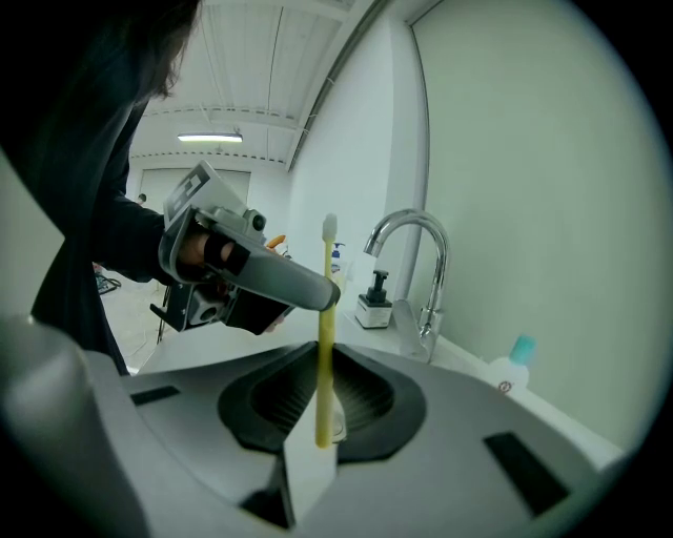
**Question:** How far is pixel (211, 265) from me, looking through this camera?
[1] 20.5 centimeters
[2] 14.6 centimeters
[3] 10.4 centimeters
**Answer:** 3

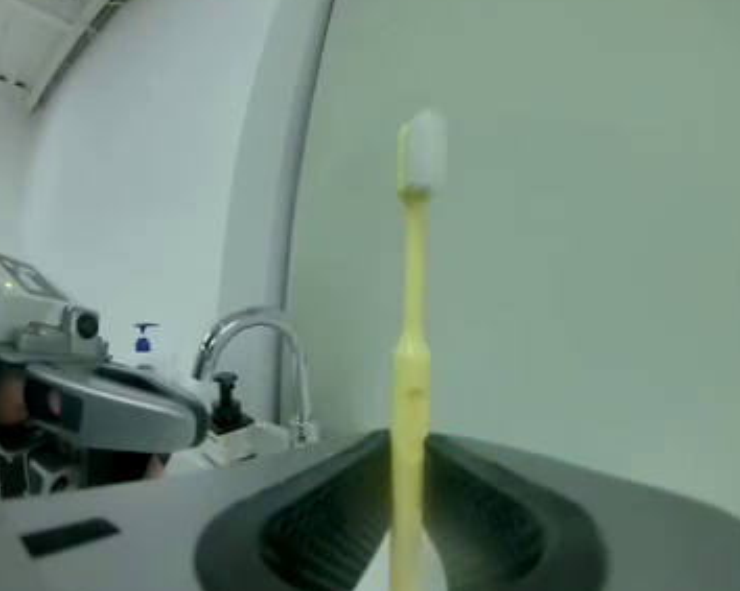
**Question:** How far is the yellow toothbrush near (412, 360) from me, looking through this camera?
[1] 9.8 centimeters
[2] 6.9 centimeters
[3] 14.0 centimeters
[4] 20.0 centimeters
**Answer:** 1

